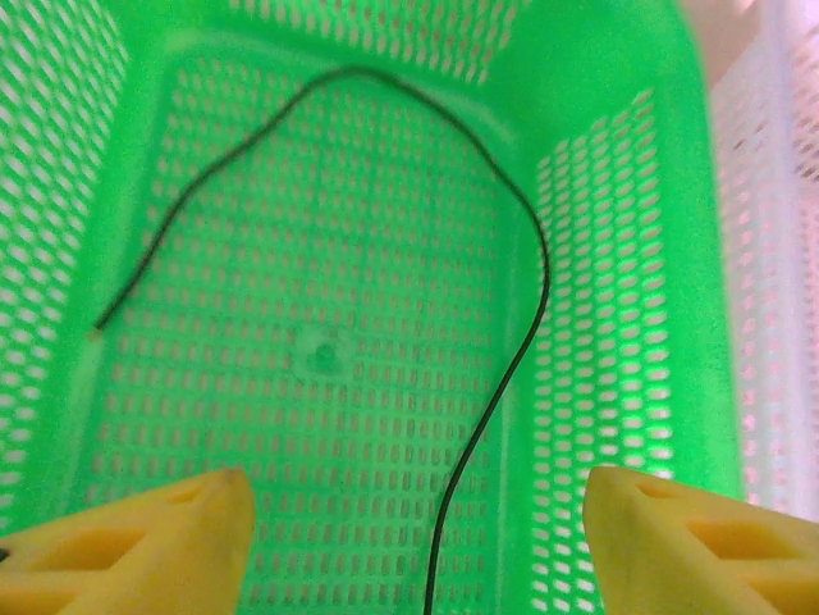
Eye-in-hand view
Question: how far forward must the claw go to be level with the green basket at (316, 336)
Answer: ~13.2 centimetres

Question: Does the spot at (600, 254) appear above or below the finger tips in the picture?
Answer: Above

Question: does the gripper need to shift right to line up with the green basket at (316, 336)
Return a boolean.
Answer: False

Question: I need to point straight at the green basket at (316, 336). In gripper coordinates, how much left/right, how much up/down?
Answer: Left 4.5 centimetres and down 4.0 centimetres

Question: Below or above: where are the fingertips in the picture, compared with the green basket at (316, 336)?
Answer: Below

